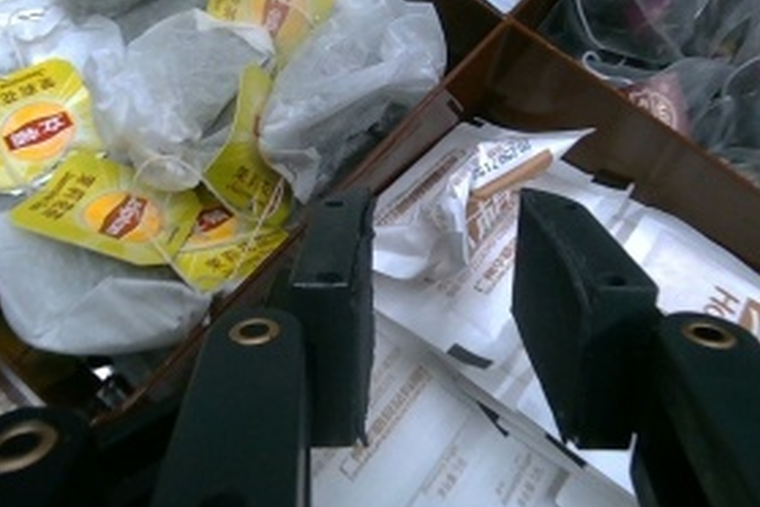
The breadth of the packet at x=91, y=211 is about 31 millimetres.
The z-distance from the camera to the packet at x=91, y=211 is 124 millimetres.
